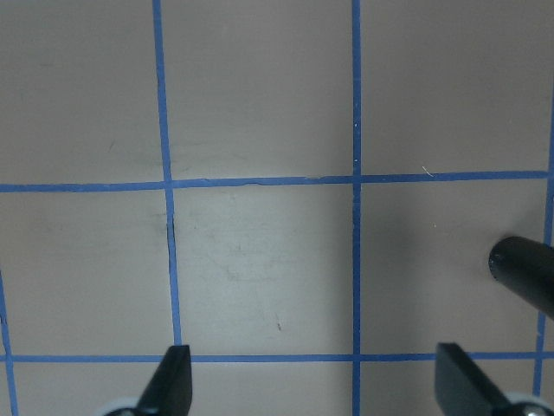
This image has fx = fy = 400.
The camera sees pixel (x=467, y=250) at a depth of 513 mm.
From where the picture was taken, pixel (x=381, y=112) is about 492 mm away.
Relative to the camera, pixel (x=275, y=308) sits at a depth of 532 mm.
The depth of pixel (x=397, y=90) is 488 mm.
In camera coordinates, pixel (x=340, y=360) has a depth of 538 mm.
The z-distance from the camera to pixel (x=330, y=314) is 530 mm.
